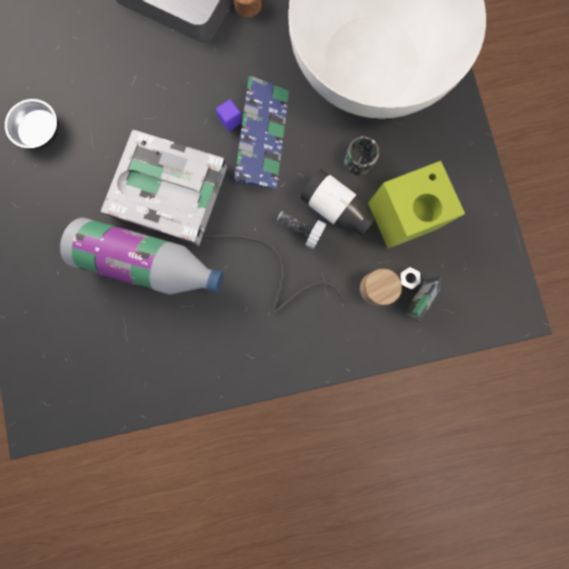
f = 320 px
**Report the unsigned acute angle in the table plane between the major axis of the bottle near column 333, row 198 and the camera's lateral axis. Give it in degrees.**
38

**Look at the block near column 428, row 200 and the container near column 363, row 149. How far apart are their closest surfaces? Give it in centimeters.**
4.3

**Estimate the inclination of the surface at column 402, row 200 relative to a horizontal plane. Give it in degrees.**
0

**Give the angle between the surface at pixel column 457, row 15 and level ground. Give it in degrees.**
58

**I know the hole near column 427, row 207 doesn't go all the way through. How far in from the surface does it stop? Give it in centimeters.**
2.4

